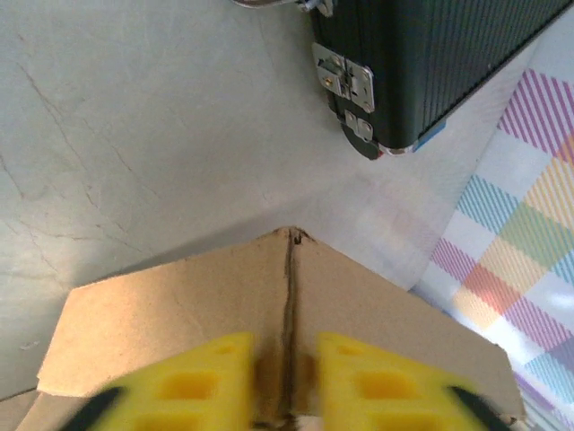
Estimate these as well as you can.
Comparing the paper box at (161, 314) and pixel (519, 236), the smaller distance from the camera belongs to the paper box at (161, 314).
When pixel (34, 94) and the case at (430, 63) are compared by distance to the camera, the closer is pixel (34, 94).
Pixel (95, 181) appears at a camera distance of 0.16 m.
The direct distance between the case at (430, 63) and the paper box at (161, 314) works out to 0.16 m.
The distance between the lens and pixel (501, 105) is 0.44 m.
The distance between the lens and pixel (535, 298) is 0.58 m.
The Euclidean distance from pixel (501, 105) to pixel (34, 94) measures 0.49 m.
Relative to the camera, pixel (463, 204) sits at a depth of 0.60 m.
